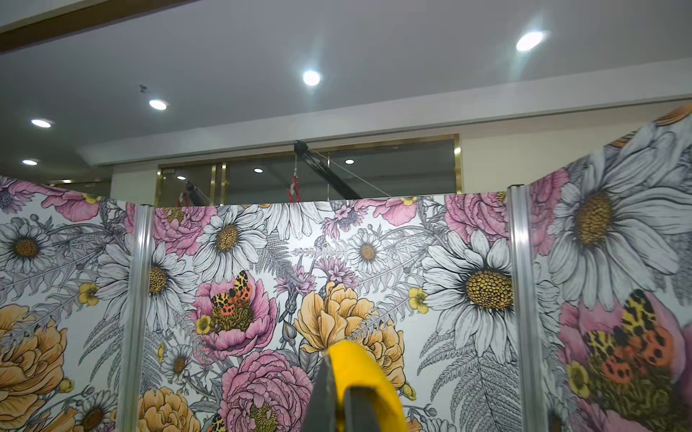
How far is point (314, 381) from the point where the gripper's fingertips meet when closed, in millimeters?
737

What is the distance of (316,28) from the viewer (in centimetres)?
161.2

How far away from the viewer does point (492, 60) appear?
6.041 feet

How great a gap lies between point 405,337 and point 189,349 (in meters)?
0.718

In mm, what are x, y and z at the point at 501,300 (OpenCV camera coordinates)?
(425, 175, 633)

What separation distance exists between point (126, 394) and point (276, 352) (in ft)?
1.816

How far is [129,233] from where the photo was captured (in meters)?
0.845

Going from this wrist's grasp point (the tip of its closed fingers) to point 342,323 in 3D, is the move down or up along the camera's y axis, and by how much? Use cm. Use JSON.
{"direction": "down", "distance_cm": 21.5}

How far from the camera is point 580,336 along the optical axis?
0.447m

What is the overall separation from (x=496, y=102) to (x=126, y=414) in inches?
114.07

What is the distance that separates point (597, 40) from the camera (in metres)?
1.690

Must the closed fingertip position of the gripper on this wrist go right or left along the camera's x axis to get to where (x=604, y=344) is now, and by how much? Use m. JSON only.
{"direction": "right", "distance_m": 0.439}

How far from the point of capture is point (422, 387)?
65.6cm

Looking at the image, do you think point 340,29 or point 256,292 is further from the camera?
point 340,29

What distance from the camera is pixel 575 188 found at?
0.456 m

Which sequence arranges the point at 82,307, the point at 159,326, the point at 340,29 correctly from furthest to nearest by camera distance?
1. the point at 340,29
2. the point at 159,326
3. the point at 82,307

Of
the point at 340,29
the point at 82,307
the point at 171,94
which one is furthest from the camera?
the point at 171,94

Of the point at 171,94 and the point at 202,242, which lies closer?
the point at 202,242

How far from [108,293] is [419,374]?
0.987 metres

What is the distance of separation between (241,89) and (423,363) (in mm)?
2328

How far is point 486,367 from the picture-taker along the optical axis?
626 millimetres

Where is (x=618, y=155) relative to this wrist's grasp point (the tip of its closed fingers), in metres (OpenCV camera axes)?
(0.430, -0.156, 0.277)

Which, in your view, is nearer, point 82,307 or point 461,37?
point 82,307

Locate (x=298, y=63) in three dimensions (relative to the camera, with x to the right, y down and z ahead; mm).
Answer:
(-311, -1193, 1862)

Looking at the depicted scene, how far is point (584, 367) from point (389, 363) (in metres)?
0.409

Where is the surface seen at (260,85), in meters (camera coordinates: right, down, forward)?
(-0.675, -1.143, 2.058)

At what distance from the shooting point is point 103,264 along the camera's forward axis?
2.521 feet
